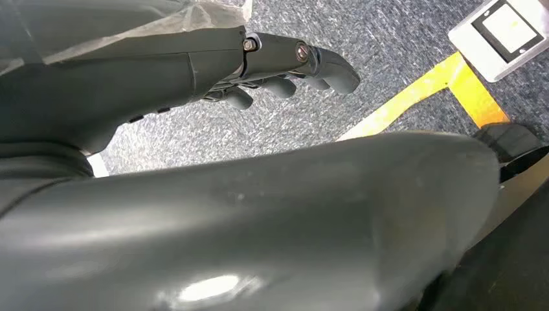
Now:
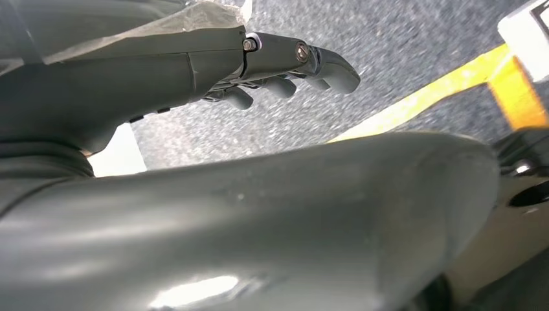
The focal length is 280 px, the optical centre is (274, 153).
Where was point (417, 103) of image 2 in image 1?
[388, 113]
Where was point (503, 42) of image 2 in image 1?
[454, 51]
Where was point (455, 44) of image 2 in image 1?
[413, 57]
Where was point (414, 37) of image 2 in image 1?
[377, 53]
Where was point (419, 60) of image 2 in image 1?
[384, 74]
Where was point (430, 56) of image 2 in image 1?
[393, 69]
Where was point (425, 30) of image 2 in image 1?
[385, 47]
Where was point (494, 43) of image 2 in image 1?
[446, 53]
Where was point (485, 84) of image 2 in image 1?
[447, 89]
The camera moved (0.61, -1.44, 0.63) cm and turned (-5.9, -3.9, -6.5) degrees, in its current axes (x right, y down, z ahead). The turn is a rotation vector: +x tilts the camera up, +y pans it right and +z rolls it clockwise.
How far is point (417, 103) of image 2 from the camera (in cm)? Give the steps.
Match in image 1: (388, 113)
Lens distortion: small
Without the rotation = (388, 113) rotated by (5.9, 3.9, 6.5) degrees = (419, 96)
Parallax in y = 96 − 103 = -7 px, too small to triangulate
Depth ≈ 65.0 cm
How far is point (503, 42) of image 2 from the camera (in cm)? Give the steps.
Match in image 1: (454, 51)
Lens distortion: small
Without the rotation = (454, 51) rotated by (5.9, 3.9, 6.5) degrees = (504, 35)
Parallax in y = 35 − 42 = -7 px, too small to triangulate
Depth ≈ 53.5 cm
